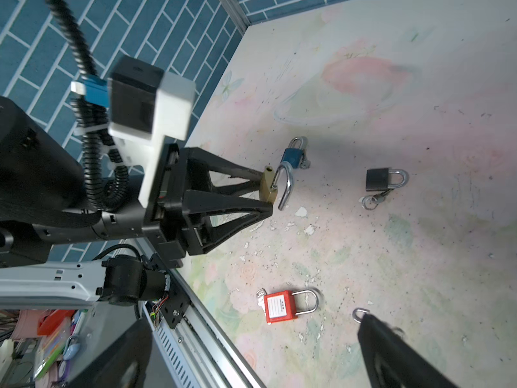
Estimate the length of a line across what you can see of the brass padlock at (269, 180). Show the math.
Actual span ≈ 3.4 cm
Opposite edges: (266, 201), (271, 167)
Apparent span = √((271 - 266)² + (201 - 167)²) = 34 px
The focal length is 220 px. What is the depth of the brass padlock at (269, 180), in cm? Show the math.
Depth = focal length × actual span / apparent span = 220 × 3.4 / 34 = 22.0 cm
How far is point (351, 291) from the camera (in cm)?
30.5
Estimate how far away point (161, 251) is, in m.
0.178
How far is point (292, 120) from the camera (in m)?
0.475
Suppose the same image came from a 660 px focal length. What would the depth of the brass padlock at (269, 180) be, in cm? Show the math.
Depth = focal length × actual span / apparent span = 660 × 3.4 / 34 = 66.0 cm
